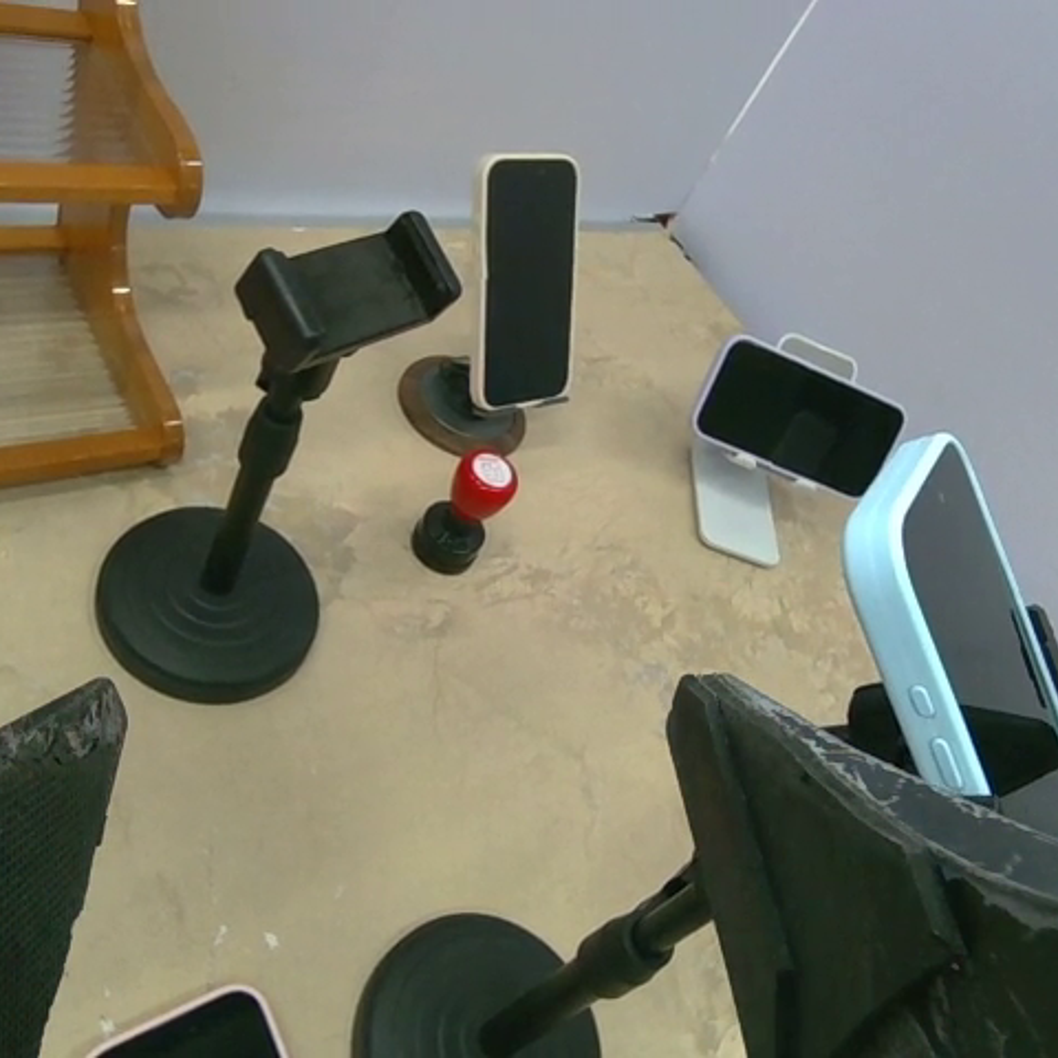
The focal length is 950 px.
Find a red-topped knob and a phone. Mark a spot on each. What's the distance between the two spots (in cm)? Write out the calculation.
Red-topped knob: pixel (488, 474), depth ≈ 52.0 cm
Phone: pixel (525, 181), depth ≈ 54.9 cm
Gap in the image plane ≈ 17.4 cm
Depth gap = 54.9 - 52.0 = 2.9 cm
Straight-line distance = √(gap in the image plane² + depth gap²) = √(17.4² + 2.9²) = 17.6 cm
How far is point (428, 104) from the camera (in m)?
0.72
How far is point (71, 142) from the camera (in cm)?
51.5
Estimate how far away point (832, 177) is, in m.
0.86
